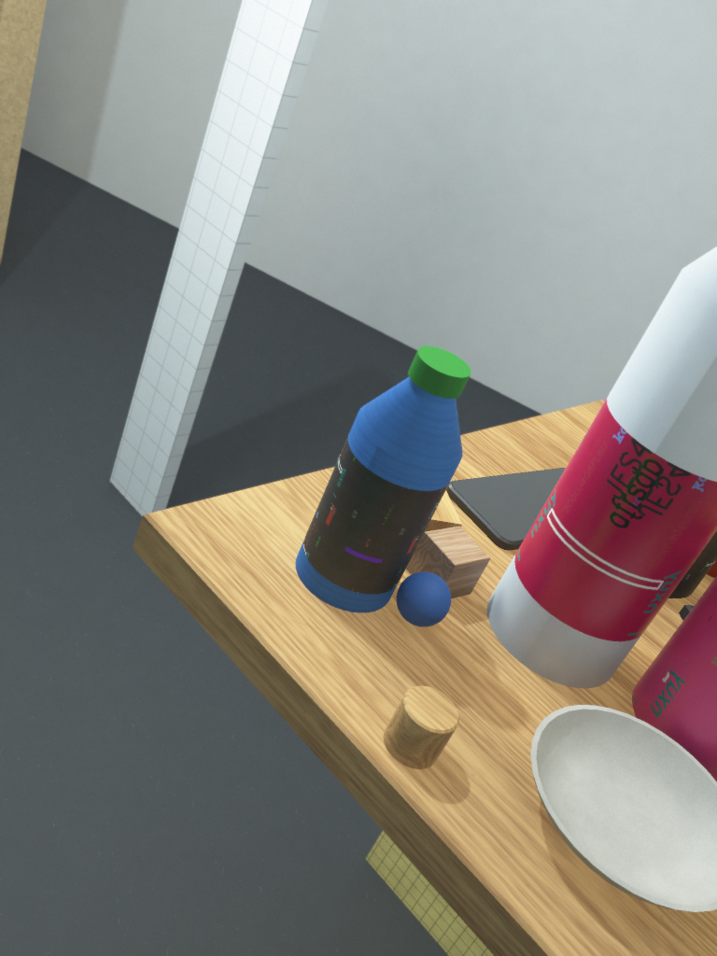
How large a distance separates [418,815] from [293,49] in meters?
1.39

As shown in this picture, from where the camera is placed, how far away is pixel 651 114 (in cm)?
280.7

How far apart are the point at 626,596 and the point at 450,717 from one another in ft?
0.43

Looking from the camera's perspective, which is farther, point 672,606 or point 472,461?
point 472,461

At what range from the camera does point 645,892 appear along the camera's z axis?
17.27 inches

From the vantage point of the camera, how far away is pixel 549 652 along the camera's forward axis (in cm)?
54.6

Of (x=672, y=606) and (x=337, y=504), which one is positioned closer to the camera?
(x=337, y=504)

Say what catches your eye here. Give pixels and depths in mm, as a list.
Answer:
- bottle (386, 486): 493 mm
- bowl (630, 805): 488 mm

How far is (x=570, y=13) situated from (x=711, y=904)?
2.85 metres

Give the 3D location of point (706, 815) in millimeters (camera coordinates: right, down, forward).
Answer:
(180, 174, 487)

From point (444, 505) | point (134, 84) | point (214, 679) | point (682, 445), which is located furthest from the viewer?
point (134, 84)

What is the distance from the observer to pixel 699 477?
47.6cm

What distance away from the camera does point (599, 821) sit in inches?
18.54

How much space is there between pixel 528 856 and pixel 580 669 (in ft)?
0.44

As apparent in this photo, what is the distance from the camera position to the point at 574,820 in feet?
1.53

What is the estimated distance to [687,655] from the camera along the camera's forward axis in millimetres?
516

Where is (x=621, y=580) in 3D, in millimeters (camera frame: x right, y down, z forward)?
(143, 56, 513)

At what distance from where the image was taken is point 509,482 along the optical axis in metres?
0.72
